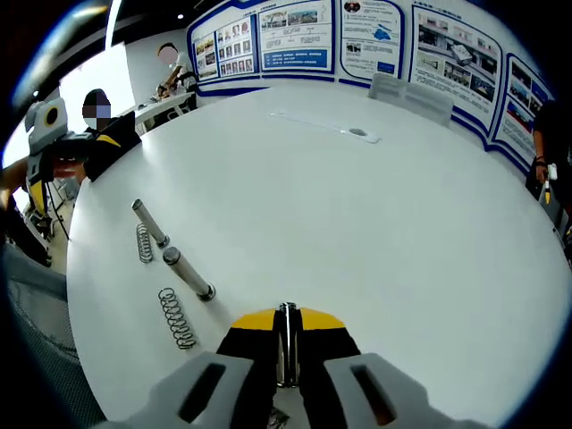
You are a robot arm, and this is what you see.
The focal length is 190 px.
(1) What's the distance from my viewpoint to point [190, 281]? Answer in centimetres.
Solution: 11.0 centimetres.
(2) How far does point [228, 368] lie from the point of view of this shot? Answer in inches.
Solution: 1.9 inches.
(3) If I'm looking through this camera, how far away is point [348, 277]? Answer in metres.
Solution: 0.142 metres.
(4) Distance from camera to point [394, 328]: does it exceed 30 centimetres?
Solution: Nope.
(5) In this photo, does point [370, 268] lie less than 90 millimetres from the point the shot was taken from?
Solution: Nope.
